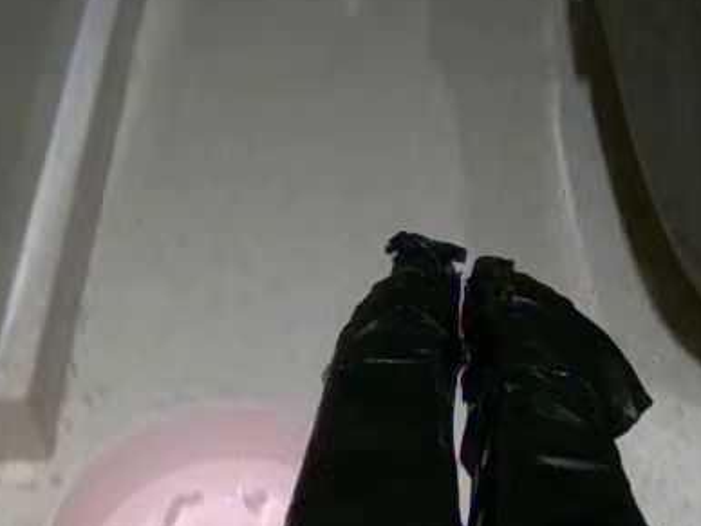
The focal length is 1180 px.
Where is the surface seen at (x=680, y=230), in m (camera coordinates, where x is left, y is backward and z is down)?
(-0.122, -0.443, -0.011)

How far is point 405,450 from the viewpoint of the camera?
0.103 metres

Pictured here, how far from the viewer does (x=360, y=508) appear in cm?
9.6

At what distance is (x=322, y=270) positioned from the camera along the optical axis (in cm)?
51.9

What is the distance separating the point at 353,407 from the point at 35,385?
13.53 inches

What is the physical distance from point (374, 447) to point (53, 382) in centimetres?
37.0

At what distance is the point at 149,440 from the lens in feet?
1.336

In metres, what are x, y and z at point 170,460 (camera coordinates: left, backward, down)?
(0.063, -0.415, 0.070)

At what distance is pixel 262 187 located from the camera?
553 millimetres

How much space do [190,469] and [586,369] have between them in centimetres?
32.4

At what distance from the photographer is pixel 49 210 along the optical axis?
0.485 meters

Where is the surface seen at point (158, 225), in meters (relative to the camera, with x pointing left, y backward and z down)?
(0.086, -0.535, -0.016)

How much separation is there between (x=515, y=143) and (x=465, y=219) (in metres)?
0.055

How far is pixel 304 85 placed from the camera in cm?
60.3

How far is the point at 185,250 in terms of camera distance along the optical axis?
525 millimetres

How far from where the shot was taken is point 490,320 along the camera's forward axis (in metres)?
0.121

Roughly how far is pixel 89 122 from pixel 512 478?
1.496ft
